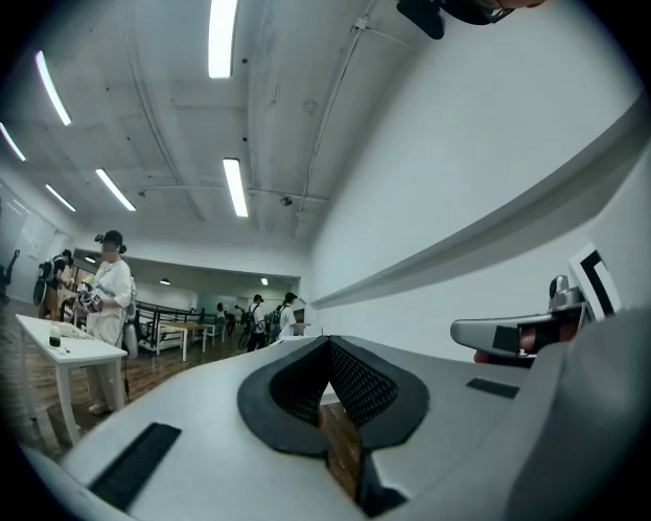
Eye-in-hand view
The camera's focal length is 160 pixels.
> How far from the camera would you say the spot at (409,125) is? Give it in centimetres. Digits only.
81.3
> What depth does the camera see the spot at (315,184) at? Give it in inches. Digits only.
92.8
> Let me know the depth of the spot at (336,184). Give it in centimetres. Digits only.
227.9
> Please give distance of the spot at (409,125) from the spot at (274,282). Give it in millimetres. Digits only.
5209
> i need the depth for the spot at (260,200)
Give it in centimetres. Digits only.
268.7
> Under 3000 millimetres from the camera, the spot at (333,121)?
yes
